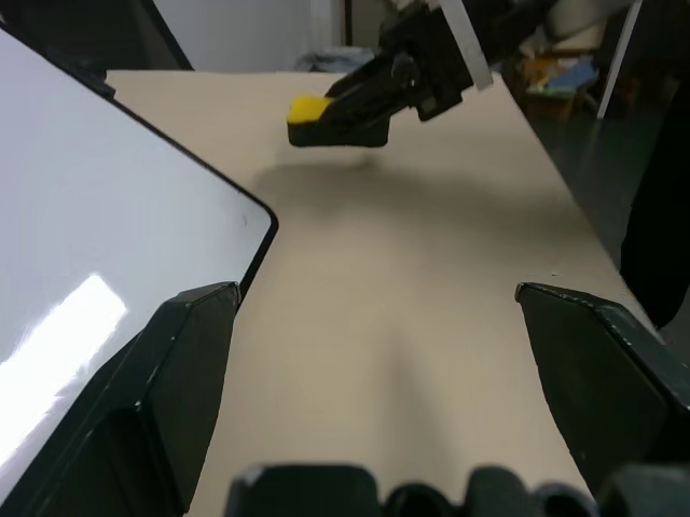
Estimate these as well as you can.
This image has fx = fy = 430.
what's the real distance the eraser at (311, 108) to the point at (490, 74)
Roughly 4.3in.
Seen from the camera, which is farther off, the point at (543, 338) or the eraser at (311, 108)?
That's the eraser at (311, 108).
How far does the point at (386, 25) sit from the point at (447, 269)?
Roughly 5.4in.
